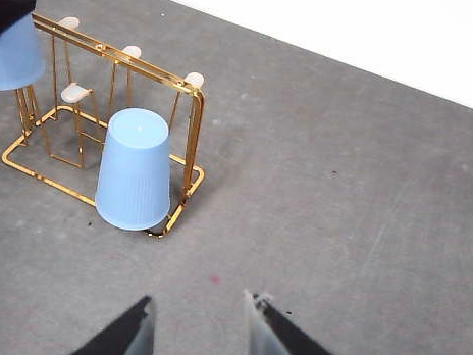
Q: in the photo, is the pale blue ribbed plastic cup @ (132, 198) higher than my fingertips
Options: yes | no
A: yes
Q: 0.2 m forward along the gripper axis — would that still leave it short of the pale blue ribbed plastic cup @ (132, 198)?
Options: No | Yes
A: Yes
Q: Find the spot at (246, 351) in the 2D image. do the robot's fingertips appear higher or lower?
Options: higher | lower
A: higher
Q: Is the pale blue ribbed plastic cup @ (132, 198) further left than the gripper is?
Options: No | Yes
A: Yes
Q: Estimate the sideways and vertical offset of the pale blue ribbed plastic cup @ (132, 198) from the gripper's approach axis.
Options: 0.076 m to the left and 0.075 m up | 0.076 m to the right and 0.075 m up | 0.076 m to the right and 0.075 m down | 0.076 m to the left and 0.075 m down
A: 0.076 m to the left and 0.075 m down
